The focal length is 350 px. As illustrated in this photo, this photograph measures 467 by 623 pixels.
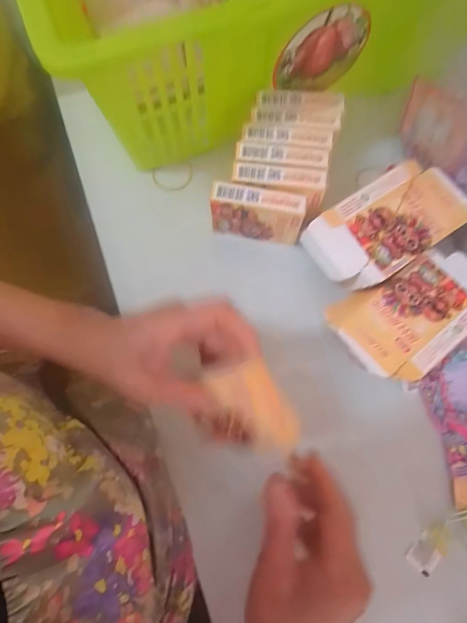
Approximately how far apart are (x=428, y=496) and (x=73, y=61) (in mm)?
451

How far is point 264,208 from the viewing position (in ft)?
1.06

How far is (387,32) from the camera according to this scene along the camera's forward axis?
0.41 m

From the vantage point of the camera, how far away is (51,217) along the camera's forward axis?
56.9 cm

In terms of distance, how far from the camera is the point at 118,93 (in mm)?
284

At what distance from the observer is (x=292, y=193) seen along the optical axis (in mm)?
329

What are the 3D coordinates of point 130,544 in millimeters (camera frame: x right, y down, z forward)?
(-73, 164, 237)

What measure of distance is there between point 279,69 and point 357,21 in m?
0.07

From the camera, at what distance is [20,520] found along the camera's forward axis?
0.18 m

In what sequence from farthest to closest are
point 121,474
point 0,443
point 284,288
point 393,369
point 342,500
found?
1. point 284,288
2. point 393,369
3. point 121,474
4. point 342,500
5. point 0,443

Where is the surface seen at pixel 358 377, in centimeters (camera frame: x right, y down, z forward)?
(12.3, 6.5, 33.6)

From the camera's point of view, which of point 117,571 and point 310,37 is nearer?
point 117,571

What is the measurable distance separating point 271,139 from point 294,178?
0.156 ft

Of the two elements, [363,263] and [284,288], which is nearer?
[363,263]

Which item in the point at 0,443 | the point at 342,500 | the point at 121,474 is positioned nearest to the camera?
the point at 0,443

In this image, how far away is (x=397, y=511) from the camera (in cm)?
31.1

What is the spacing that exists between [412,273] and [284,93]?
219mm

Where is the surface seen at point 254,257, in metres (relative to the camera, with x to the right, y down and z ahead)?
(0.024, -0.062, 0.403)

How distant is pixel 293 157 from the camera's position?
1.106ft

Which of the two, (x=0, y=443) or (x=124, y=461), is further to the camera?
(x=124, y=461)

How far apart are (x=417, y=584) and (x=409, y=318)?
23.5 centimetres

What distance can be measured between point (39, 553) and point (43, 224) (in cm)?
51.2

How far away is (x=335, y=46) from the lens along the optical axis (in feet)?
1.09
